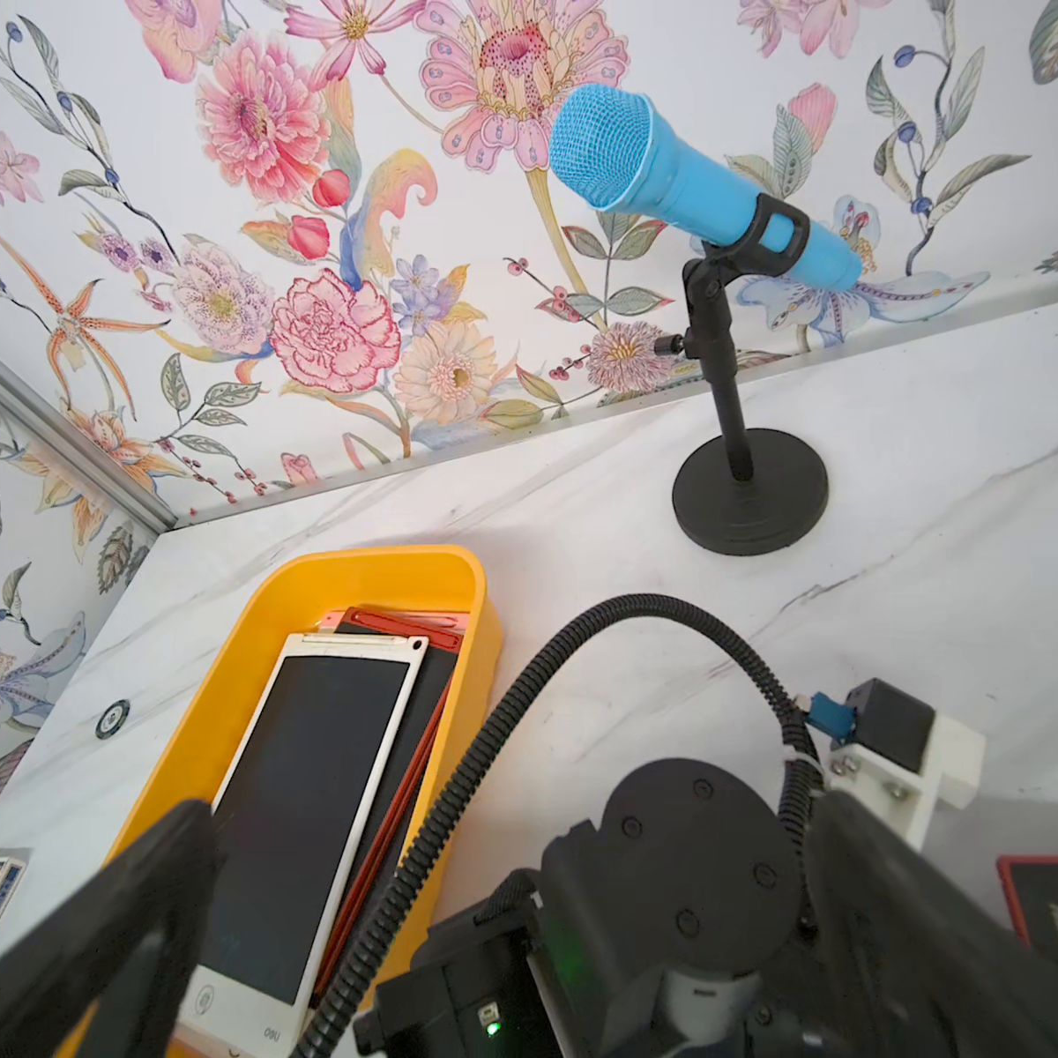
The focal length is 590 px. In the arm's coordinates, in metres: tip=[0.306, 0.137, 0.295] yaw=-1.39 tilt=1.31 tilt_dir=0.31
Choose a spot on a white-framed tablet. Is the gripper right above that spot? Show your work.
White-framed tablet: at (290, 806)
Where the gripper would land: (659, 977)
Error right in the image ≈ -0.289 m
Error up in the image ≈ 0.141 m
Image right, in the arm's axes = (cos(yaw), sin(yaw)) = (cos(-1.39), sin(-1.39)) = (0.180, -0.984)
Image up, in the arm's axes = (-sin(yaw), cos(yaw)) = (0.984, 0.180)
Move = error right * image right + error up * image up = -0.289 * (0.180, -0.984) + 0.141 * (0.984, 0.180) = (0.087, 0.310) m
Target = tip + move = (0.306, 0.137) + (0.087, 0.310) = (0.393, 0.447) m
Distance to move = sqrt(0.087^2 + 0.310^2) = 0.322 m
Lined up (within 0.02 m)? 0.322 >= 0.02, so no
